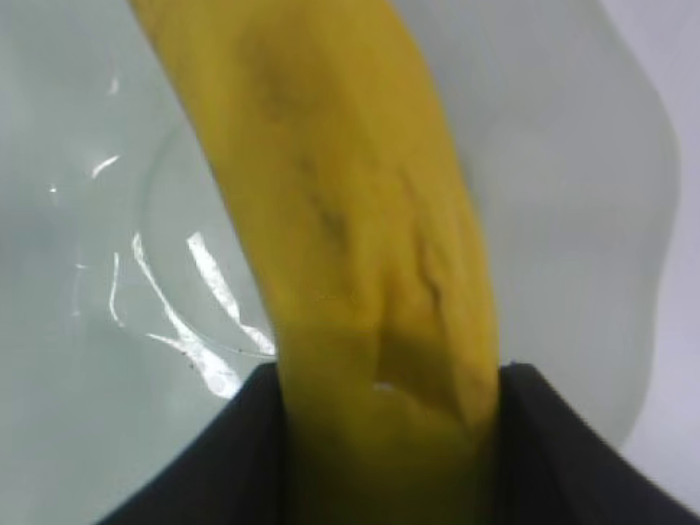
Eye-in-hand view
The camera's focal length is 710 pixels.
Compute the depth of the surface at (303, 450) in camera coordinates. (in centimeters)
About 9.9 cm.
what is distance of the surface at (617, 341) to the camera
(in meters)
About 0.240 m.
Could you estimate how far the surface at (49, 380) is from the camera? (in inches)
About 8.5 in.
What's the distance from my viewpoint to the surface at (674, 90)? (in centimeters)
About 23.7 cm.
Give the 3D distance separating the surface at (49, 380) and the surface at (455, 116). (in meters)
About 0.150 m.
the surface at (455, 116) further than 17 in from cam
No.
